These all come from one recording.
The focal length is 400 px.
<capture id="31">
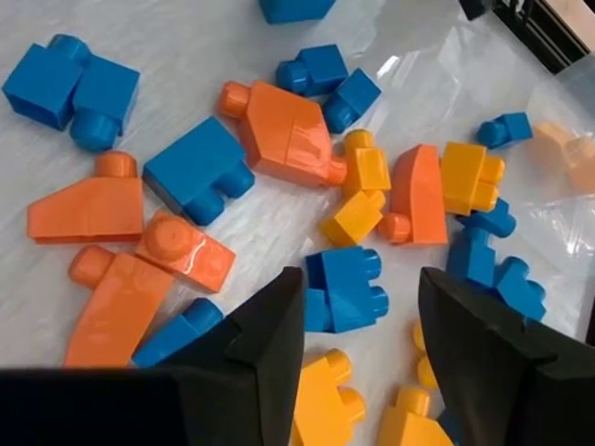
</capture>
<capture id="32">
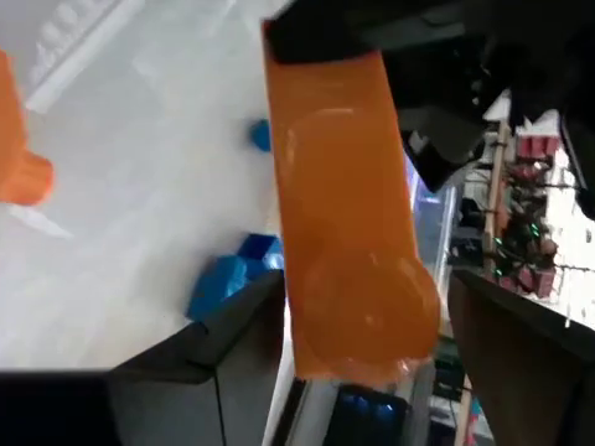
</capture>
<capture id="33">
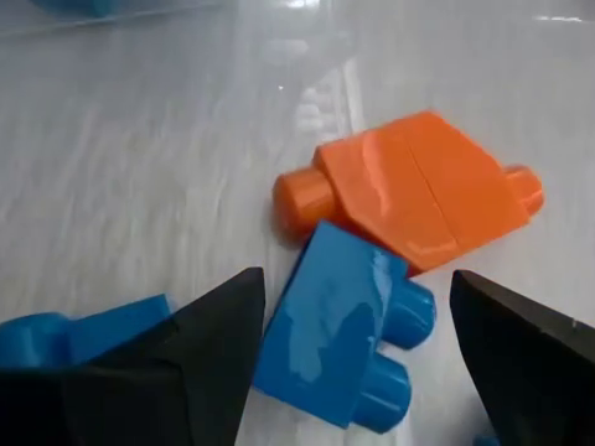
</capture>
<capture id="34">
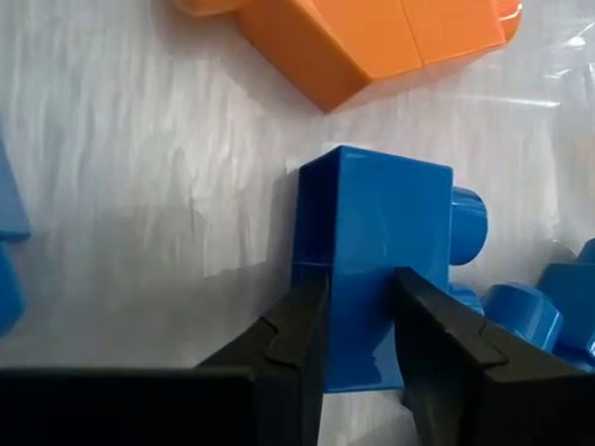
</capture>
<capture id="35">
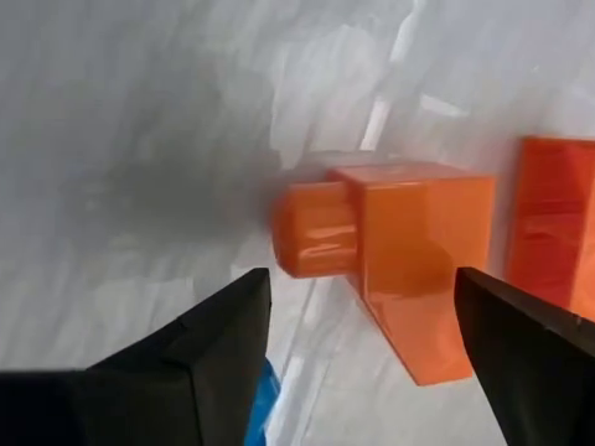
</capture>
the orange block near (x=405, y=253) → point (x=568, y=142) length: 6.9 centimetres.
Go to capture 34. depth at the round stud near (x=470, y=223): 12.0 centimetres.
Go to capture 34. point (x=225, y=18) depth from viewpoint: 12.3 centimetres.
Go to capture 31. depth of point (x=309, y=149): 32.8 centimetres.
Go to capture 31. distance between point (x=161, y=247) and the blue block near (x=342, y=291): 13.9 centimetres.
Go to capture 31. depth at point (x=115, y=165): 27.1 centimetres.
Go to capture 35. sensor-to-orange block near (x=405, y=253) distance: 10.7 centimetres.
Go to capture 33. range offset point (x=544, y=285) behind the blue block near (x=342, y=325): 5.2 centimetres.
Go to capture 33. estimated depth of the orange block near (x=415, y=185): 16.3 centimetres.
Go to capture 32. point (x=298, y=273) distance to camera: 9.7 centimetres.
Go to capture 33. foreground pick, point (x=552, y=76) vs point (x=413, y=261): Point (x=413, y=261).
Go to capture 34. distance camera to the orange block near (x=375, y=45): 10.5 centimetres.
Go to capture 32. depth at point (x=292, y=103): 10.5 centimetres.
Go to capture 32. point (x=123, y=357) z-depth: 28.6 centimetres.
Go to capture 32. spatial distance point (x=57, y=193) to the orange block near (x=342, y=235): 20.5 centimetres.
